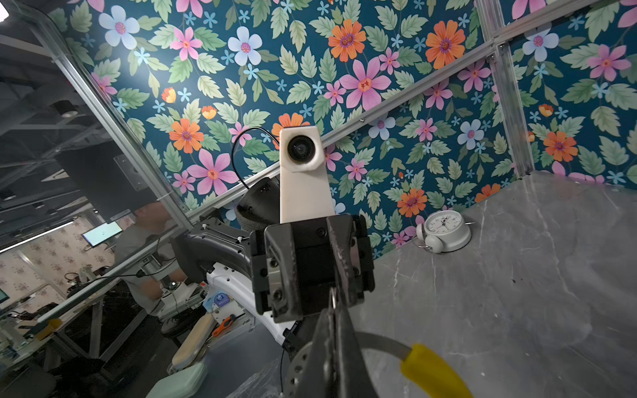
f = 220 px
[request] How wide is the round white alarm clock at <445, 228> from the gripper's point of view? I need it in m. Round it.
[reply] 0.12 meters
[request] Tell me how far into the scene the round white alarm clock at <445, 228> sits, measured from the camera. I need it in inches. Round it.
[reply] 24 inches
